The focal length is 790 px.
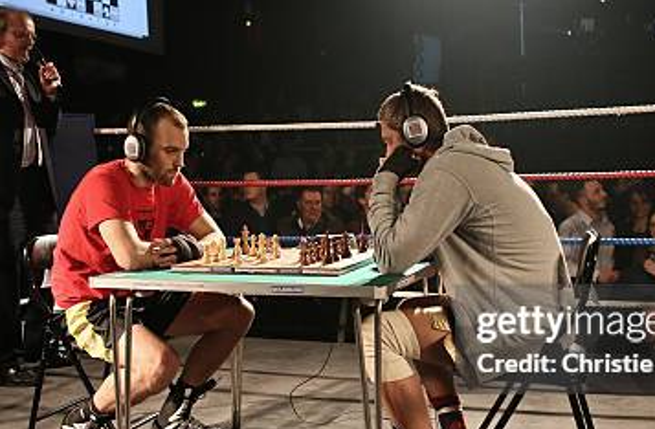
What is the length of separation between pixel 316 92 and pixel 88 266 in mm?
6343

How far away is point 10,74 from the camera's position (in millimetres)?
3128

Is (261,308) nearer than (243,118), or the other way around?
(261,308)

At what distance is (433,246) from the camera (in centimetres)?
176

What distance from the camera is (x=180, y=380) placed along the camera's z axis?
242 centimetres

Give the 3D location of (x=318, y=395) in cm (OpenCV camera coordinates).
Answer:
(-3, 67, 296)

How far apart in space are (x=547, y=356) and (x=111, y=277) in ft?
3.50

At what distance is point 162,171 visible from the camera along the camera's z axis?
224 cm

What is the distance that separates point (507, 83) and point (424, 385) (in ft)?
21.2

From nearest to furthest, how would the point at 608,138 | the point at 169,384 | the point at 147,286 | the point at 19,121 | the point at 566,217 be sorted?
the point at 147,286 → the point at 169,384 → the point at 19,121 → the point at 566,217 → the point at 608,138

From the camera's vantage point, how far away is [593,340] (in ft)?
11.4

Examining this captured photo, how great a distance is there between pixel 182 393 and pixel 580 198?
2.49m

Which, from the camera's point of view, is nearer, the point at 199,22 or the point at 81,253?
the point at 81,253

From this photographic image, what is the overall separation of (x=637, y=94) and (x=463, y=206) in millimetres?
7275

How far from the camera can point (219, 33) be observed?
7.44 metres

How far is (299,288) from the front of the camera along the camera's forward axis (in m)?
1.77

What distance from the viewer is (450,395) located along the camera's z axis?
208 centimetres

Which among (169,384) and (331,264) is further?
(169,384)

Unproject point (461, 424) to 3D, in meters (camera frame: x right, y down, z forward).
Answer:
(0.36, 0.56, 2.09)

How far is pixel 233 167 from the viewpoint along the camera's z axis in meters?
6.35

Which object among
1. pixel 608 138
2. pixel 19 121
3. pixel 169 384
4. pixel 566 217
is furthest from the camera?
pixel 608 138

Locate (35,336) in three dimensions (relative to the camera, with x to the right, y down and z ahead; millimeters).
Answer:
(-1003, 420, 2763)

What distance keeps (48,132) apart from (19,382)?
1.02 meters
